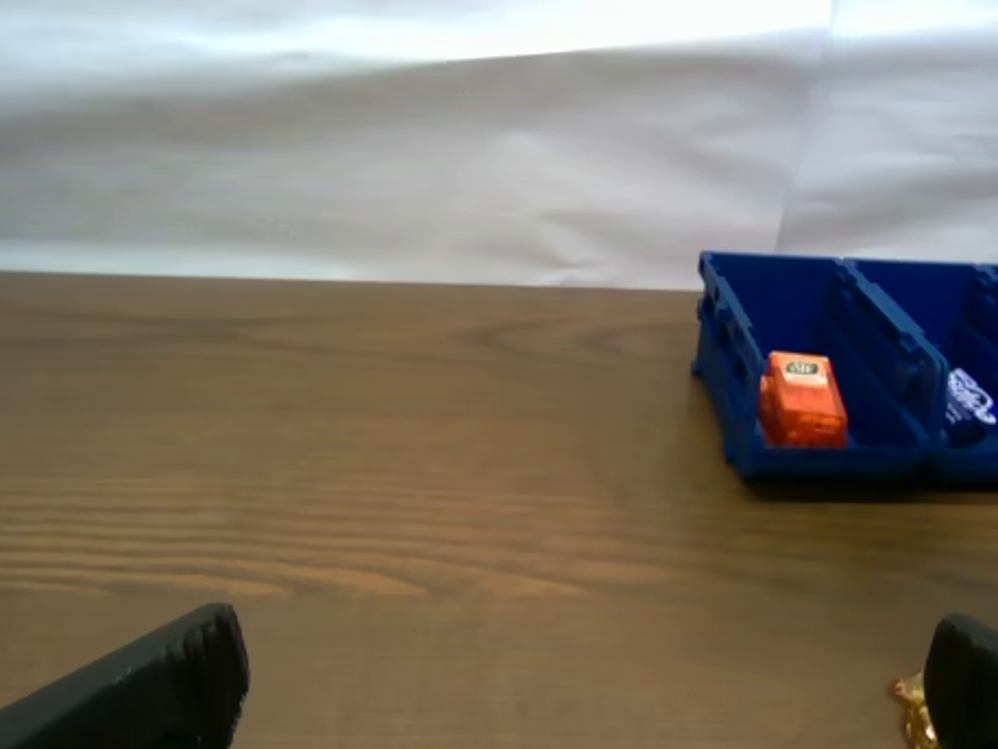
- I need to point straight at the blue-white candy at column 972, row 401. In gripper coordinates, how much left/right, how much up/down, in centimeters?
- Move 22.1 centimeters right and 11.9 centimeters down.
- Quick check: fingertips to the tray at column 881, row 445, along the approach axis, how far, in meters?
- The tray at column 881, row 445 is 0.289 meters ahead.
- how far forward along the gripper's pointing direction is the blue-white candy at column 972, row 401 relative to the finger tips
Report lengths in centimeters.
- 32.0 centimeters or so.
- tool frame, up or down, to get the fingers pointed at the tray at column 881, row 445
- For pointing at the tray at column 881, row 445, the required vertical shift in the gripper's frame is down.
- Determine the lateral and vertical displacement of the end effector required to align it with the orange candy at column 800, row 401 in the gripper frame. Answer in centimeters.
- Move the gripper 10.9 centimeters right and 10.5 centimeters down.
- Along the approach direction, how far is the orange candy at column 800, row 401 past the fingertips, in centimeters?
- I'd say 28.6 centimeters.
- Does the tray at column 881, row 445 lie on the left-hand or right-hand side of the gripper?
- My answer: right.
